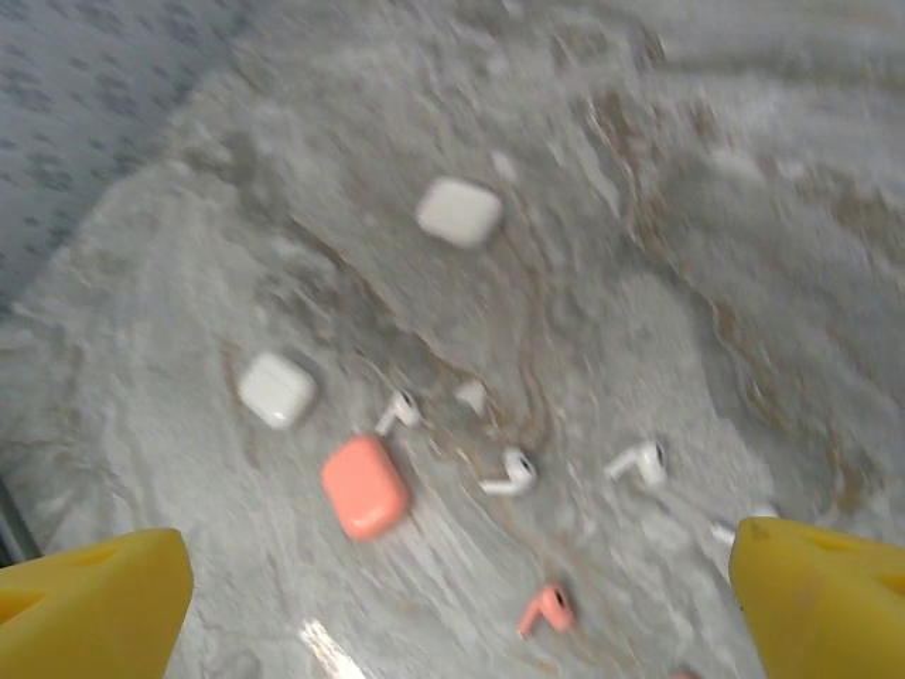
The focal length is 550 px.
Operator: The closed coral case at <365, 485> width?
Robot: 44 mm
Operator: Work out how far the closed coral case at <365, 485> is from the camera's viewpoint.
Robot: 327 mm
